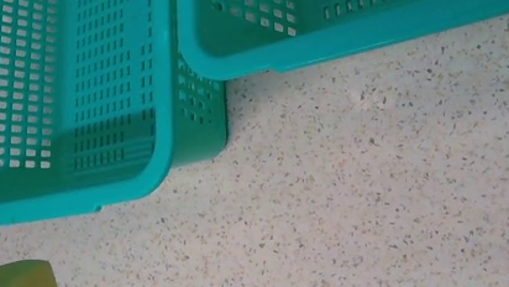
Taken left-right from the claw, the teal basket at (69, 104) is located 22 cm left.
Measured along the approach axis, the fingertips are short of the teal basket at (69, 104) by 36 cm.
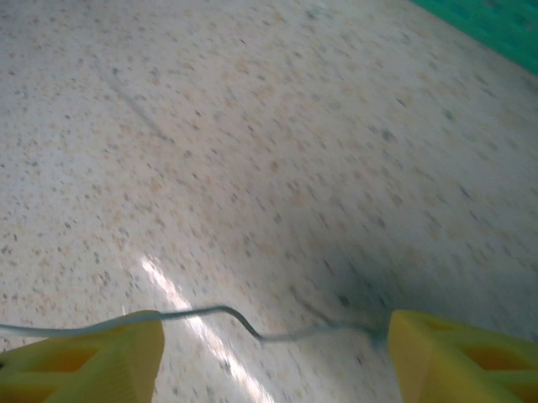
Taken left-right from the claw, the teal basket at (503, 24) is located 8 cm right.
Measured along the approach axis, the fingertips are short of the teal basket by 6 cm.
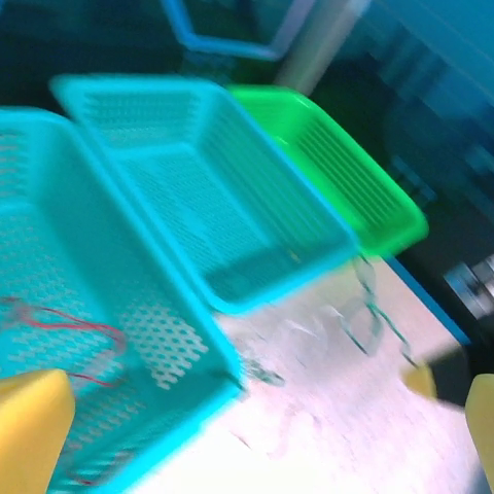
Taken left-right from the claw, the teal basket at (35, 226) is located 26 cm left.
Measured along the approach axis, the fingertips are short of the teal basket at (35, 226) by 33 cm.
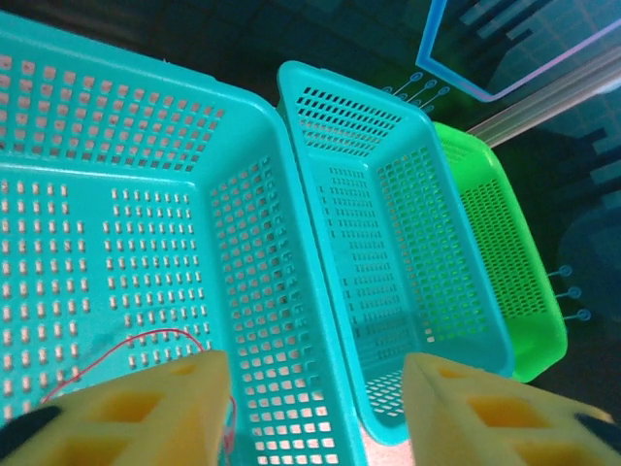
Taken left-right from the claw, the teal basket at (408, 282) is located 13 cm right.
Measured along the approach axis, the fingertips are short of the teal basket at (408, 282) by 36 cm.
